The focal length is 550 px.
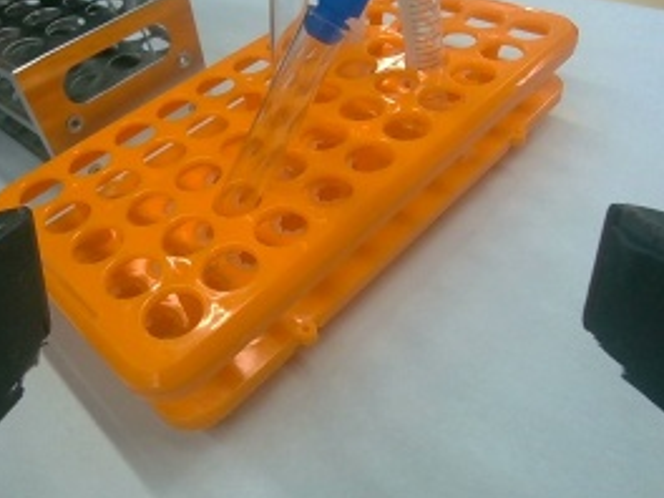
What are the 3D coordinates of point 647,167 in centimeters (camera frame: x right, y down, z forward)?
(14.0, -3.7, 25.8)

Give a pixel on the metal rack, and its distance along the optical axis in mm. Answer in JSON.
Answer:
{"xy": [56, 41], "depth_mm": 237}

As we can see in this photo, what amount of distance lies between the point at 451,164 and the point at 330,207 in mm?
56

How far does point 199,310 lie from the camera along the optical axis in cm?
16.3

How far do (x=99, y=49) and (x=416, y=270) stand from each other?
0.588 ft

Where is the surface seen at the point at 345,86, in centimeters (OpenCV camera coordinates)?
(0.6, -6.9, 23.2)

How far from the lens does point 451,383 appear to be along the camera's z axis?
0.192 meters

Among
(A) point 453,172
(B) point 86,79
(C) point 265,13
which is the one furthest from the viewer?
(C) point 265,13

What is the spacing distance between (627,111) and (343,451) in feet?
0.735

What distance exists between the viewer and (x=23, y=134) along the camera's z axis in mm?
277

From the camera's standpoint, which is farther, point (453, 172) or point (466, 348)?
point (453, 172)

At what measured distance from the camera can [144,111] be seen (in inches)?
9.14

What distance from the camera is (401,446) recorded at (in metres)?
0.178

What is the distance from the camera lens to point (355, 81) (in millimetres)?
235

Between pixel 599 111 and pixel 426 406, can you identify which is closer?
pixel 426 406

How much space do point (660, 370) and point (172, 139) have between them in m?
0.187

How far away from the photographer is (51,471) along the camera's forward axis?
17.8 centimetres

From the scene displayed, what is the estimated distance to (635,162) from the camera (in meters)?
0.260

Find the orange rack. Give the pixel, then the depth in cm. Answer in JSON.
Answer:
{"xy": [298, 179], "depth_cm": 19.5}
